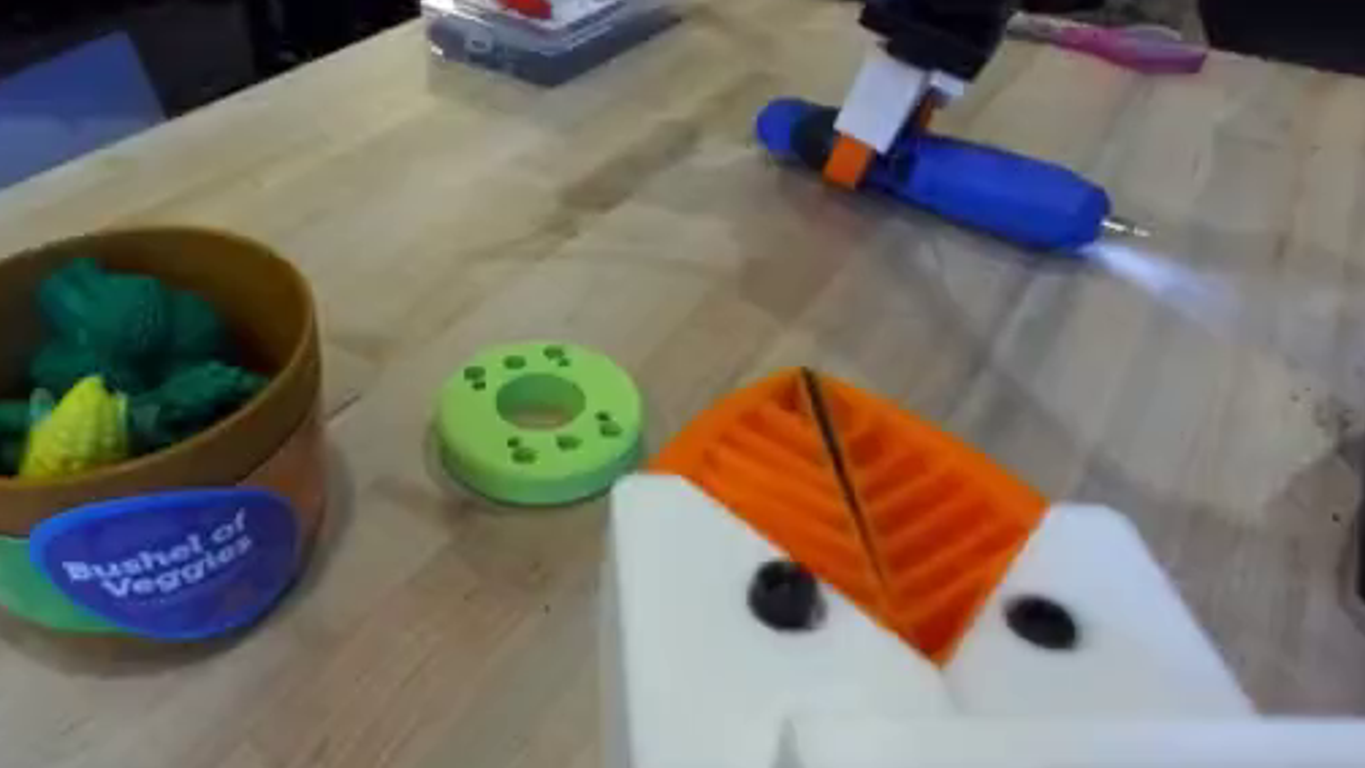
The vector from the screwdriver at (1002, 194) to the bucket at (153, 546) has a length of 47.2 centimeters.
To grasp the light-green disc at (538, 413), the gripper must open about 8.5 centimeters.
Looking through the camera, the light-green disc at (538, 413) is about 43.6 centimeters away.
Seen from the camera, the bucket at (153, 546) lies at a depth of 29.2 centimeters.
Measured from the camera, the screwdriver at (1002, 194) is 55.1 centimeters away.
